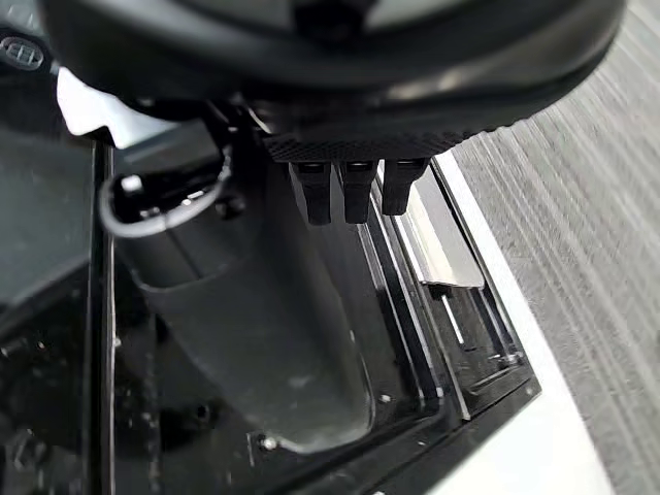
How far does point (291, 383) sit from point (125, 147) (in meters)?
0.062

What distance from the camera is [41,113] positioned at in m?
0.147

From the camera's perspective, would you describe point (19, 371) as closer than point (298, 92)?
No

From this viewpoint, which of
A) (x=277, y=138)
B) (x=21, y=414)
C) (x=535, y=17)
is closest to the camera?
(x=535, y=17)

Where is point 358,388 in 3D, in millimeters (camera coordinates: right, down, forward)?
(7, 41, 94)

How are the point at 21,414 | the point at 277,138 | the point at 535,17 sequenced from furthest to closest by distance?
1. the point at 21,414
2. the point at 277,138
3. the point at 535,17

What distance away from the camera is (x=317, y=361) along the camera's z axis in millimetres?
77

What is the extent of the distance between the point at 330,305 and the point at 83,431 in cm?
10.4

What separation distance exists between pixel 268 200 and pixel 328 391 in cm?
5.5

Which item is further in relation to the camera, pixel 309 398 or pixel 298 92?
pixel 309 398

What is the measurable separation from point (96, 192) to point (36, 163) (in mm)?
26

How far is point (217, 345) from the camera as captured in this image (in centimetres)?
6.6

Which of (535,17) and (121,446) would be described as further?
(121,446)

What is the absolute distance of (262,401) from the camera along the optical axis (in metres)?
0.080

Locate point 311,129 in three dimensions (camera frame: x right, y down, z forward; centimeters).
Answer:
(-0.4, -2.2, 5.7)

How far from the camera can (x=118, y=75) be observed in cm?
4.5

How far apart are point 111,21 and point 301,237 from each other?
0.047 meters

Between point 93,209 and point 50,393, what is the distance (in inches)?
3.05

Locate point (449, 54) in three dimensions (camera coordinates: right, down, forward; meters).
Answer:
(0.016, -0.027, 0.042)

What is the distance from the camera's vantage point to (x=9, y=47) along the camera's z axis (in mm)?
148

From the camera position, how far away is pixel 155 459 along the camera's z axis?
116 mm

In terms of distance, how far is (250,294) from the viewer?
0.199 feet

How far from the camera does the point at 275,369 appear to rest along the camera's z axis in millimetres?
74
